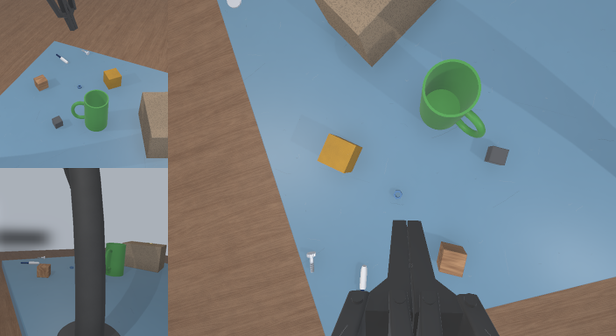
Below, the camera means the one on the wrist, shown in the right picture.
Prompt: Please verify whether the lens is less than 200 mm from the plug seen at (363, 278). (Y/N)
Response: N

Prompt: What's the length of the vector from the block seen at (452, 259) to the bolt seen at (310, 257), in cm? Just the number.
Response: 22.8

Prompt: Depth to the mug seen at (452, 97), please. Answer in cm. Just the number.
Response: 35.2

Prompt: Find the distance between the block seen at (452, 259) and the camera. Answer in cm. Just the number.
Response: 33.0

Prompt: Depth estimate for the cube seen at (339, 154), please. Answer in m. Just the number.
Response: 0.330

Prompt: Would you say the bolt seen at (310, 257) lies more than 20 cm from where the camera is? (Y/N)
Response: Y

